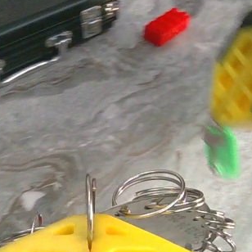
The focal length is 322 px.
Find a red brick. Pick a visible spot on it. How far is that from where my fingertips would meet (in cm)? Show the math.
Where the fingertips would meet: pixel (87, 234), depth ≈ 9.3 cm
Red brick: pixel (166, 24), depth ≈ 43.8 cm
Forward = object depth - fingertip depth = 43.8 - 9.3 = 34.5 cm
Right of the fingertips ≈ 11.2 cm
Down from the fingertips ≈ -15.6 cm
Straight-line distance = sqrt(forward^2 + right^2 + down^2) = sqrt(34.5^2 + 11.2^2 + (-15.6)^2) = 39.5 cm
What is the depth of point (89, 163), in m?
0.324
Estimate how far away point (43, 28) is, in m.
0.389
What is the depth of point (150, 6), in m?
0.510
